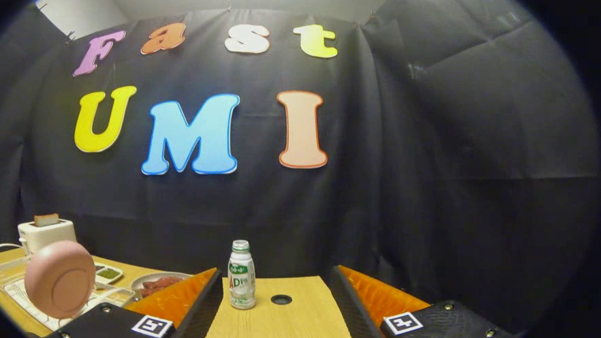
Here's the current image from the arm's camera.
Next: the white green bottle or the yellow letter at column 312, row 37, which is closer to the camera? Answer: white green bottle
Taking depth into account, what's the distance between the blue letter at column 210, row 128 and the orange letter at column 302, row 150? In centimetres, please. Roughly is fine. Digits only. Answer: 30
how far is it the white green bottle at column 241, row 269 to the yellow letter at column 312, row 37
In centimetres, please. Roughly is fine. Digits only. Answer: 102
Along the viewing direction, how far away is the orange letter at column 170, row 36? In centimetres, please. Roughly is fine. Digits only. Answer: 68
